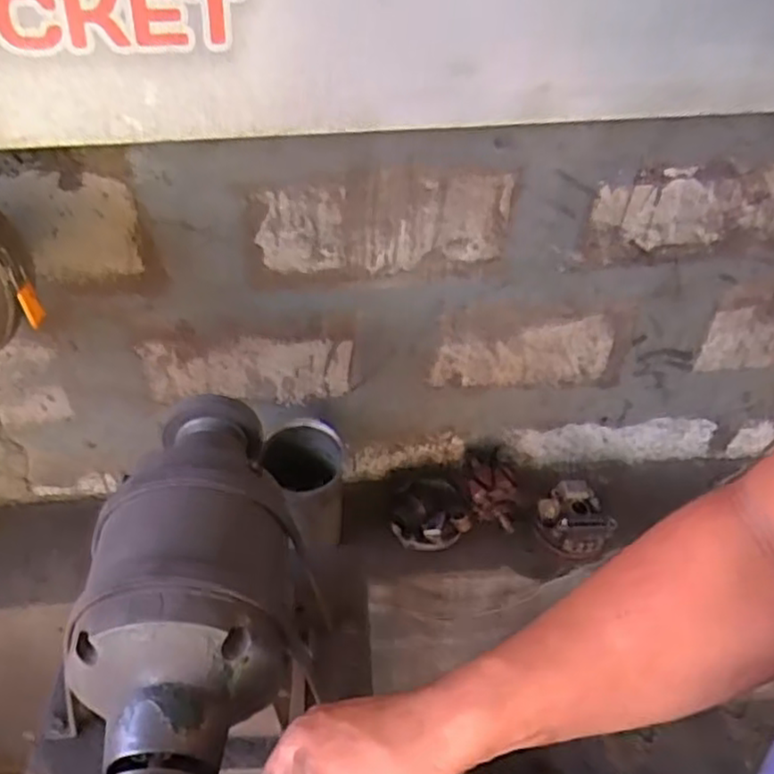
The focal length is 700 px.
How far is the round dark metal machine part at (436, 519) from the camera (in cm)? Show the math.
Edge pixels: (390, 515), (471, 516)
Actual span ≈ 13.1 cm
Span in pixels = √((471 − 390)² + (516 − 515)²) = 81 px
Distance = focal length × actual span / span in pixels = 700 × 13.1 / 81 = 113.2 cm
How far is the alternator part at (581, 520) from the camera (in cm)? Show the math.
Edge pixels: (549, 491), (603, 552)
Actual span ≈ 12.5 cm
Span in pixels = √((603 − 549)² + (552 − 491)²) = 81 px
Distance = focal length × actual span / span in pixels = 700 × 12.5 / 81 = 108.0 cm
